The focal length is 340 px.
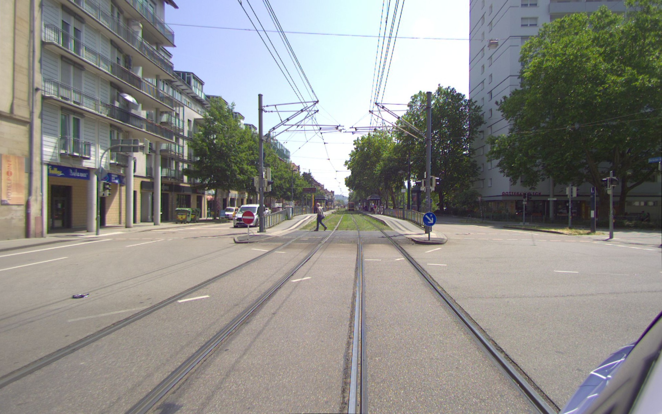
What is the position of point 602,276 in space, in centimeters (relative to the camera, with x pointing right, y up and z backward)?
(594, -152, -736)

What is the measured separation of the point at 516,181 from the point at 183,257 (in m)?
45.7

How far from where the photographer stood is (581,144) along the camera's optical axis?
31.4 meters

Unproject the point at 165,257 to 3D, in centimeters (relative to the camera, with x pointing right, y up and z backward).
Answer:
(-491, -159, -1046)

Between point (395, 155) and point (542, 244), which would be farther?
point (395, 155)

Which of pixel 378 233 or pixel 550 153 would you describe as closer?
pixel 378 233

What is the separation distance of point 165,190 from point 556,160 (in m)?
39.4

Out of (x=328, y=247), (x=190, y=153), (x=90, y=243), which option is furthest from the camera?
(x=190, y=153)

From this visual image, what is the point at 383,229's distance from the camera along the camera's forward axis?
2238 cm

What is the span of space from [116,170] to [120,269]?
1882cm

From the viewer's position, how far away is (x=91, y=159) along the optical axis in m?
21.3

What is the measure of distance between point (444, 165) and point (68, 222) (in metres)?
51.2

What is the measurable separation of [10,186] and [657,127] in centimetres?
4107

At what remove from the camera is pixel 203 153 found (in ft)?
126

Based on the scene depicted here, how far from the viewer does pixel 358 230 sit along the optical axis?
68.7ft

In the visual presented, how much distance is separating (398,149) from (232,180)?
115ft

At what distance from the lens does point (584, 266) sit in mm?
8526

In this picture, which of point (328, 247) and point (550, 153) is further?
point (550, 153)

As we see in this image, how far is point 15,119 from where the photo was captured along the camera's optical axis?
53.1 ft

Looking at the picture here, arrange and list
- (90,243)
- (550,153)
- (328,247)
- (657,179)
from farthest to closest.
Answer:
(657,179), (550,153), (90,243), (328,247)

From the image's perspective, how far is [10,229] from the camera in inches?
629

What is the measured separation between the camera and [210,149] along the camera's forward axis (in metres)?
38.4

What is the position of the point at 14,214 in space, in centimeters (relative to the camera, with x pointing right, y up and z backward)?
(-1475, -52, -1616)
